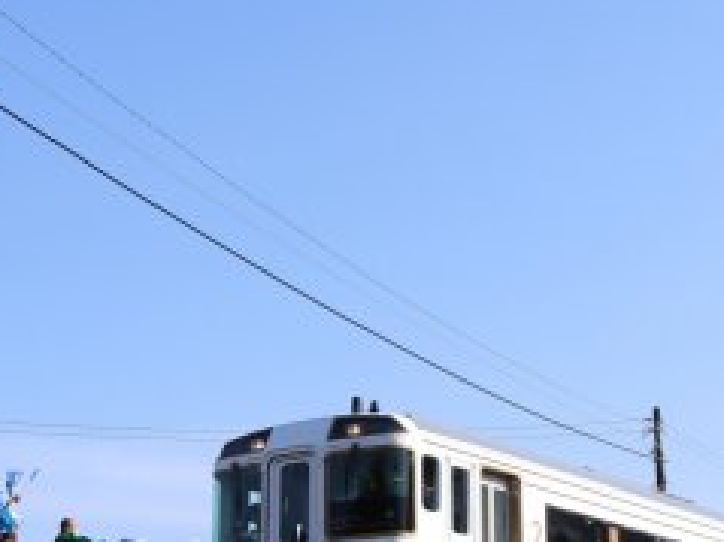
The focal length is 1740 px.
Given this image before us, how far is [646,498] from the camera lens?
69.0ft

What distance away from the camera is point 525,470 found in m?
18.8

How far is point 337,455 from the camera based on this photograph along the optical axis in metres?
17.9

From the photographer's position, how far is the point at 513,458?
18.7 m

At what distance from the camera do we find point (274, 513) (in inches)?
720

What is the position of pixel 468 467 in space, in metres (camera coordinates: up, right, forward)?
(-2.05, 1.11, 18.09)

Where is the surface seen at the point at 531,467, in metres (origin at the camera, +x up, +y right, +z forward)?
(-2.15, 1.85, 18.92)

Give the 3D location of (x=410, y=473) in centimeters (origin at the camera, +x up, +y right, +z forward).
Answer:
(-204, 49, 1742)

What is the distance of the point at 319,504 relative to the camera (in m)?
17.9

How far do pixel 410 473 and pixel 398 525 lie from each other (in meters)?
0.53

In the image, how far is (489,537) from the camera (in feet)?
59.2

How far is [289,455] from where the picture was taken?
60.0ft

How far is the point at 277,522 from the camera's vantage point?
18217mm

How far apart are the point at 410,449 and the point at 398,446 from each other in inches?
5.1
